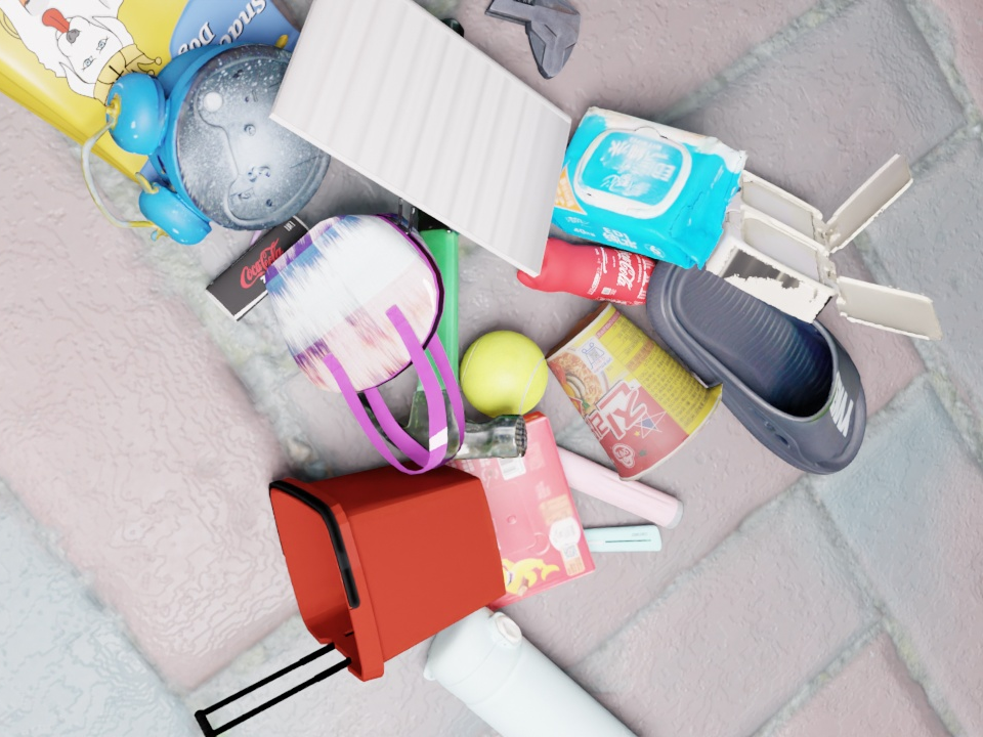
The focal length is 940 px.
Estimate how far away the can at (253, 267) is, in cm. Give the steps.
Endpoints: (220, 306), (306, 224)
Real size ≈ 8.3 cm
Size in pixels = sqrt((306 - 220)^2 + (306 - 224)^2) = 119 px
Distance = focal length * real size / size in pixels = 940 * 8.3 / 119 = 65.6 cm
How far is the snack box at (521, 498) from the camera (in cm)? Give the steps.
Endpoints: (526, 415), (576, 578)
Real size ≈ 12.9 cm
Size in pixels = sqrt((576 - 526)^2 + (578 - 415)^2) = 170 px
Distance = focal length * real size / size in pixels = 940 * 12.9 / 170 = 71.3 cm
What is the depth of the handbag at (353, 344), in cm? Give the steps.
Endpoints: (319, 222), (441, 464)
Real size ≈ 18.0 cm
Size in pixels = sqrt((441 - 319)^2 + (464 - 222)^2) = 271 px
Distance = focal length * real size / size in pixels = 940 * 18.0 / 271 = 62.4 cm
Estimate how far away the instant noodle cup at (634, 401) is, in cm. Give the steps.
Endpoints: (574, 331), (685, 443)
Real size ≈ 12.1 cm
Size in pixels = sqrt((685 - 574)^2 + (443 - 331)^2) = 158 px
Distance = focal length * real size / size in pixels = 940 * 12.1 / 158 = 72.0 cm
